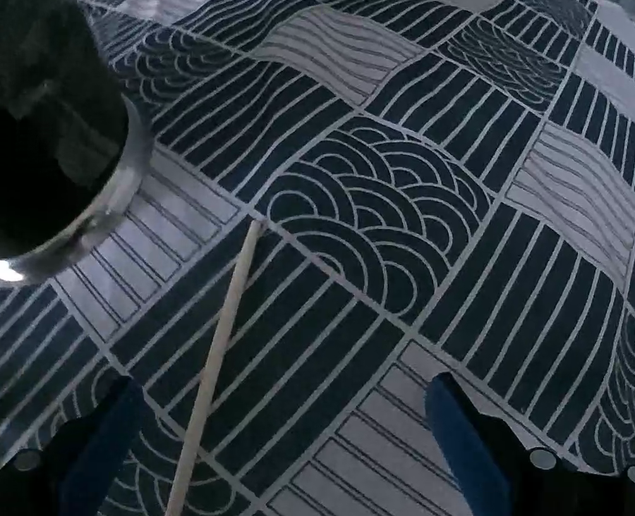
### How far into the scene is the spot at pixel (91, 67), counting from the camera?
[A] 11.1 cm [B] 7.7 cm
A

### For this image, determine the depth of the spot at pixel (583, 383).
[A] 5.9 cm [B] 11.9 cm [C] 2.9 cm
B

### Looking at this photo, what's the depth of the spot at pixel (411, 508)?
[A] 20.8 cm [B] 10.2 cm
B

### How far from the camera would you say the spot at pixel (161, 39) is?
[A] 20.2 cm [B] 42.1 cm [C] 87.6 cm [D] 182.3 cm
A

